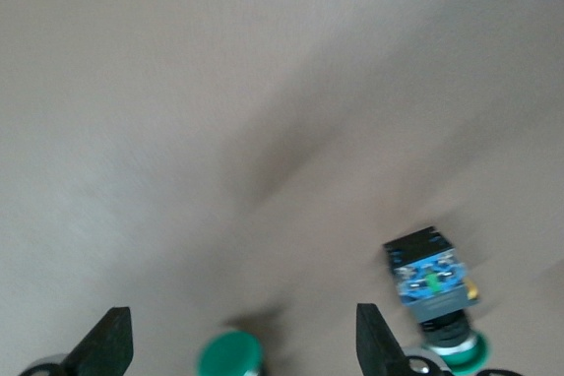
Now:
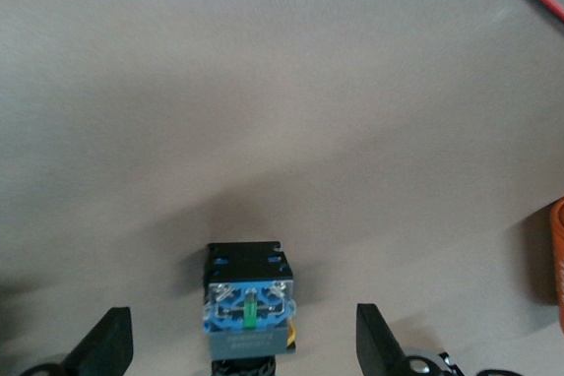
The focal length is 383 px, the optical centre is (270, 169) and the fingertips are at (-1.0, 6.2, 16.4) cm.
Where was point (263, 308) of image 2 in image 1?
[440, 275]
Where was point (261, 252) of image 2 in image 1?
[422, 237]
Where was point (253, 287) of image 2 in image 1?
[426, 262]
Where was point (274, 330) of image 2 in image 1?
[455, 288]
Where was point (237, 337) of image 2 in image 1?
[430, 301]
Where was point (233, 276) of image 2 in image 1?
[409, 259]
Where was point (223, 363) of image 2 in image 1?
[428, 323]
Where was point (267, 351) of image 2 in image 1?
[457, 306]
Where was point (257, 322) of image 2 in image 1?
[440, 286]
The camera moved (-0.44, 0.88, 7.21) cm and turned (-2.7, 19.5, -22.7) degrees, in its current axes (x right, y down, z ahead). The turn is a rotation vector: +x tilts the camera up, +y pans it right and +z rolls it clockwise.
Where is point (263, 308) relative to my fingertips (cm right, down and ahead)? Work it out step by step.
Same point in image 1: (440, 275)
Lens distortion: small
With the camera's turn undone = (440, 275) rotated by (2.7, -19.5, 22.7) degrees = (257, 278)
Disparity in y = 278 - 308 = -30 px
Pixels from centre = 278 - 169 = 109 px
Depth = (focal length * move down - pixels from centre * move ahead) / disparity = (383 * 0.88 - 109 * 7.21) / (-30) = (337.04 - 785.89) / (-30) = -448.85 / (-30) = 15.0 cm
Right of the camera = (x - centre x) * depth / focal length = (263 - 270) * 15.0 / 383 = -0.3 cm
Down from the camera = (y - centre y) * depth / focal length = (308 - 169) * 15.0 / 383 = 5.4 cm
From the fingertips = (right, down, depth) - fingertips = (-0.3, 5.4, 15.0) - (-1.0, 6.2, 16.4) = (0.7, -0.8, -1.4) cm
Is that point where the fingertips would close? yes
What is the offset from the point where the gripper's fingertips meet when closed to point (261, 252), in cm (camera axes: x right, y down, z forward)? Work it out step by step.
Same point in image 1: (422, 237)
Lens distortion: small, but the shift is too small to rely on once the turn is undone
Estimated depth ~ 16.5 cm
Right of the camera = (x - centre x) * depth / focal length = (261 - 270) * 16.5 / 383 = -0.4 cm
Down from the camera = (y - centre y) * depth / focal length = (252 - 169) * 16.5 / 383 = 3.6 cm
From the fingertips = (right, down, depth) - fingertips = (-0.4, 3.6, 16.5) - (-1.0, 6.2, 16.4) = (0.6, -2.6, 0.1) cm
Is that point where the fingertips would close? no
